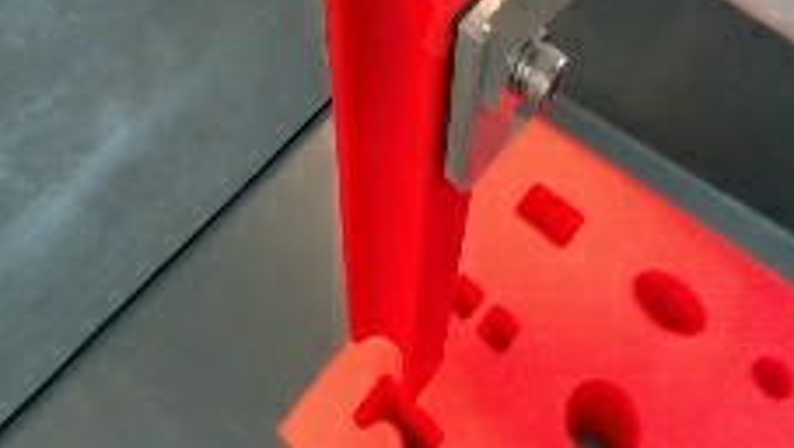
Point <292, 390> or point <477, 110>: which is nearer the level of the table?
Point <292, 390>.

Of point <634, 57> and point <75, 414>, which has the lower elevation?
Point <75, 414>.

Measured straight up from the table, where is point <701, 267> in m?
Around 0.048 meters.

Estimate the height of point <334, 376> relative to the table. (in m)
Around 0.047 meters.

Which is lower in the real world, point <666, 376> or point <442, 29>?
Point <666, 376>.

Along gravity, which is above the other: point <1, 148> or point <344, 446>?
Point <1, 148>.

